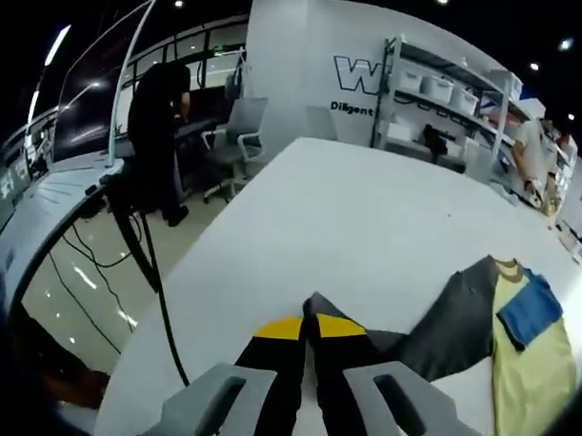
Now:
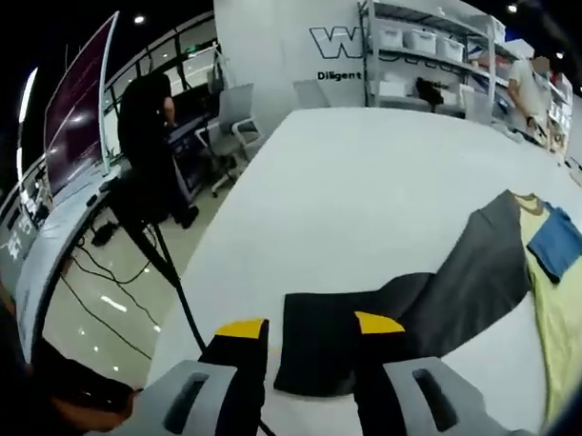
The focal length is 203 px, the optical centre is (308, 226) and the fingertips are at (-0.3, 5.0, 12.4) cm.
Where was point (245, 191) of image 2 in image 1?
[241, 208]
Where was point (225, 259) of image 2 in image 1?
[211, 275]
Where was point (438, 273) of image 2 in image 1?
[409, 335]
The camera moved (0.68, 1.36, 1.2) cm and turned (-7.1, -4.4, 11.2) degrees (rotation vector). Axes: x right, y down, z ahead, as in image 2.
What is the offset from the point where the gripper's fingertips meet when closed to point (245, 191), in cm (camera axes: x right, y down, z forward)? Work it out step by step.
Match in image 1: (241, 208)
Lens distortion: small
Without the rotation = (241, 208) rotated by (7.1, 4.4, -11.2) degrees = (252, 195)
Shift in x = 252 - 245 = 7 px, too small to triangulate
Depth by eye ≈ 32.9 cm
Right of the camera ≈ -10.8 cm
Down from the camera ≈ -5.9 cm
Offset = (right, down, depth) - fingertips = (-10.8, -5.9, 32.9) - (-0.3, 5.0, 12.4) = (-10.5, -10.9, 20.5) cm
Would closing now pinch that exact spot? no
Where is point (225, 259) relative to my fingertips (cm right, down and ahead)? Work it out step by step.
Match in image 1: (211, 275)
Lens distortion: too large to triangulate
Depth by eye ≈ 22.1 cm
Right of the camera ≈ -9.8 cm
Down from the camera ≈ 3.9 cm
Offset = (right, down, depth) - fingertips = (-9.8, 3.9, 22.1) - (-0.3, 5.0, 12.4) = (-9.5, -1.1, 9.7) cm
Would closing now pinch that exact spot? no
